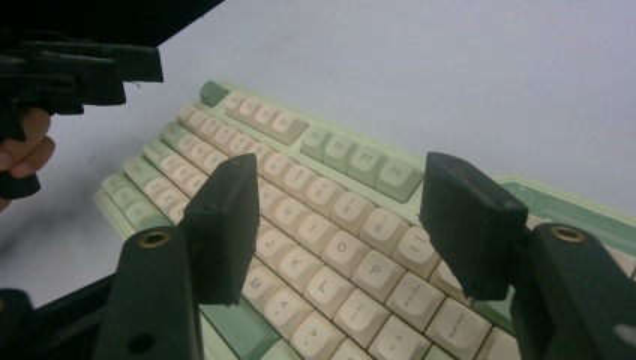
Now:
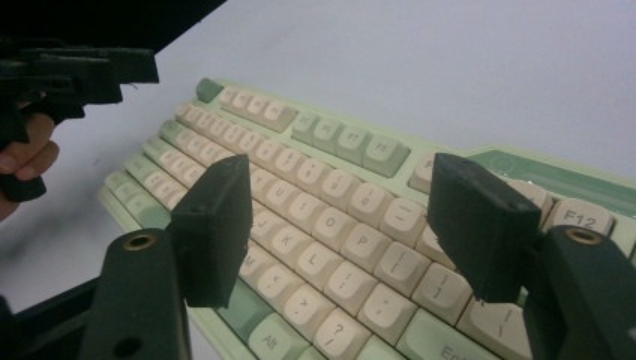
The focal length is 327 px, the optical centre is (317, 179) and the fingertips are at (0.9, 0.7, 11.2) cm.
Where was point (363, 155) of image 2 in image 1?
[377, 177]
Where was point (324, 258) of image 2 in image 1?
[335, 286]
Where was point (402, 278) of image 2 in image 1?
[417, 313]
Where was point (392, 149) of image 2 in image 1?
[407, 174]
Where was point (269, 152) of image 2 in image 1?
[277, 166]
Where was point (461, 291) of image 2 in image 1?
[478, 332]
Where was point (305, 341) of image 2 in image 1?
out of view
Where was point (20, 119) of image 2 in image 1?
[17, 116]
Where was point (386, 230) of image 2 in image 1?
[399, 259]
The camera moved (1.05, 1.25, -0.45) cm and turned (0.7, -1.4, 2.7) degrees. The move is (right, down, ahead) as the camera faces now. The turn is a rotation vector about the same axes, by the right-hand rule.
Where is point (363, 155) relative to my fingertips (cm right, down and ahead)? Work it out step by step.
Same point in image 1: (377, 177)
Lens distortion: small
With the camera's turn undone = (377, 177) rotated by (-0.7, 1.4, -2.7) degrees = (385, 178)
Shift in y = 178 - 155 = 23 px
Pixels from centre = 178 - 179 = -1 px
Depth = (focal length * move down - pixels from centre * move ahead) / shift = (327 * 1.25 - (-1) * (-0.45)) / 23 = (408.75 - 0.45) / 23 = 408.3 / 23 = 17.8 cm
Right of the camera = (x - centre x) * depth / focal length = (363 - 317) * 17.8 / 327 = 2.5 cm
Down from the camera = (y - centre y) * depth / focal length = (155 - 179) * 17.8 / 327 = -1.3 cm
From the fingertips = (right, down, depth) - fingertips = (2.5, -1.3, 17.8) - (0.9, 0.7, 11.2) = (1.6, -2.0, 6.6) cm
Between the fingers? no
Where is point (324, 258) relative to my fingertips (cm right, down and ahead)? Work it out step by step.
Same point in image 1: (335, 286)
Lens distortion: small
With the camera's turn undone = (335, 286) rotated by (-0.7, 1.4, -2.7) degrees = (348, 289)
Shift in y = 289 - 258 = 31 px
Pixels from centre = 289 - 179 = 110 px
Depth = (focal length * move down - pixels from centre * move ahead) / shift = (327 * 1.25 - 110 * (-0.45)) / 31 = (408.75 - (-49.5)) / 31 = 458.25 / 31 = 14.8 cm
Right of the camera = (x - centre x) * depth / focal length = (324 - 317) * 14.8 / 327 = 0.3 cm
Down from the camera = (y - centre y) * depth / focal length = (258 - 179) * 14.8 / 327 = 3.6 cm
From the fingertips = (right, down, depth) - fingertips = (0.3, 3.6, 14.8) - (0.9, 0.7, 11.2) = (-0.6, 2.9, 3.6) cm
Between the fingers? no
